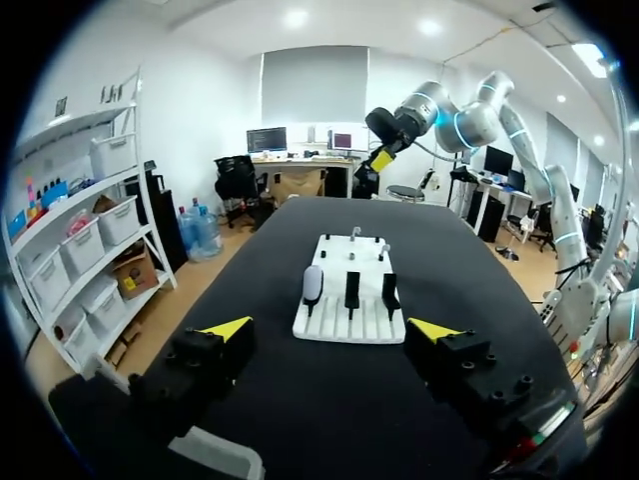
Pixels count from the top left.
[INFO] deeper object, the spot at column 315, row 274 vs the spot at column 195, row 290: the spot at column 195, row 290
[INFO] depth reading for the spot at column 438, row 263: 0.4 meters
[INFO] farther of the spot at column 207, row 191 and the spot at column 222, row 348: the spot at column 207, row 191
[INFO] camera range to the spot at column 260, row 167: 2.5 meters
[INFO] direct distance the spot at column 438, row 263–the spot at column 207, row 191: 2.6 meters
